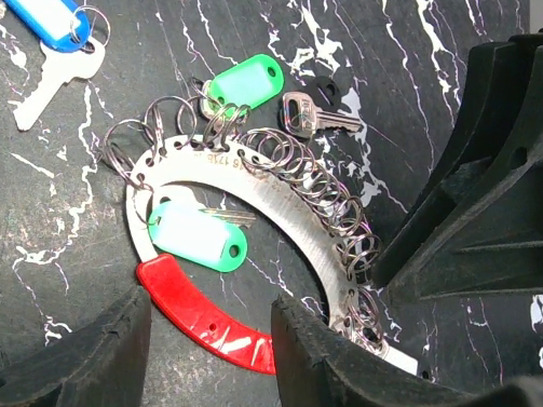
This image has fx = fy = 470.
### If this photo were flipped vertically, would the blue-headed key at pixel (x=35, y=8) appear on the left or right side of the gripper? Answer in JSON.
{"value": "left"}

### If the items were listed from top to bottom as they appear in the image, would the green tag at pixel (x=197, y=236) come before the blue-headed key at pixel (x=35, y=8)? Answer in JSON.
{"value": "no"}

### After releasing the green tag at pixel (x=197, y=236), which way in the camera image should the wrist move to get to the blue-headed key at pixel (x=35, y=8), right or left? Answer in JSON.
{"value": "left"}

